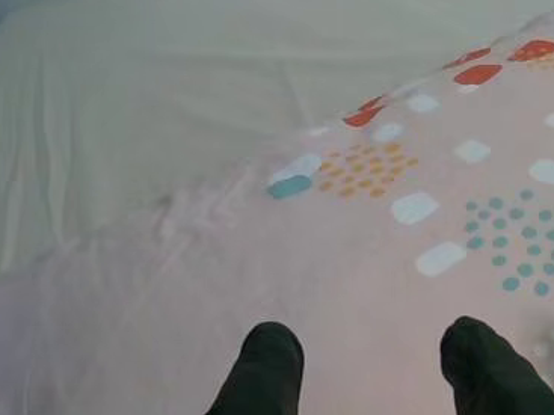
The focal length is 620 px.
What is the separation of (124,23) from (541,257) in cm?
68.3

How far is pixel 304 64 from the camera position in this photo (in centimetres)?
71.6

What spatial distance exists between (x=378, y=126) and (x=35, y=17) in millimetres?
656

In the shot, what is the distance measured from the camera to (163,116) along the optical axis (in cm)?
67.8

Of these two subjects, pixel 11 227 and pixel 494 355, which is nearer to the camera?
pixel 494 355

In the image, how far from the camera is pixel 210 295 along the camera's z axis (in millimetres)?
309

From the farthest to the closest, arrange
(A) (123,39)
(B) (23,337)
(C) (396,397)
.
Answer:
(A) (123,39), (B) (23,337), (C) (396,397)

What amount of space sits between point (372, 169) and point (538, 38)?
0.17 metres

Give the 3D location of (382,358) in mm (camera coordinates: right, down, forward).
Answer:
(46, 66, 262)

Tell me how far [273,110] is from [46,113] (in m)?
0.25

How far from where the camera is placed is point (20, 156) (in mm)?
659

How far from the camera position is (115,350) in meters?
0.32

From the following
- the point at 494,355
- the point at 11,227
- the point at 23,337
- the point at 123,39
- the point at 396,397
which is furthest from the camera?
the point at 123,39

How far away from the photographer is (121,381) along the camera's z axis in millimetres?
303

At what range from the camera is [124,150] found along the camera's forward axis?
0.65m

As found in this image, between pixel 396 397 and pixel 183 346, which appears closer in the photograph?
pixel 396 397

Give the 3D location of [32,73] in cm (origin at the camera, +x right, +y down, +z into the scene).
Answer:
(-28.7, -15.7, 76.4)

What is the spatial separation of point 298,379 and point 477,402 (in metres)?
0.03

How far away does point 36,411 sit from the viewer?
32.3 centimetres

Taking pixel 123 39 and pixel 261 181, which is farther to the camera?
pixel 123 39

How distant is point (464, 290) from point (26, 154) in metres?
0.52

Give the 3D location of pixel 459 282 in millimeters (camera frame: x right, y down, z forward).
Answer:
(84, 35, 277)

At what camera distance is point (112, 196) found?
603mm
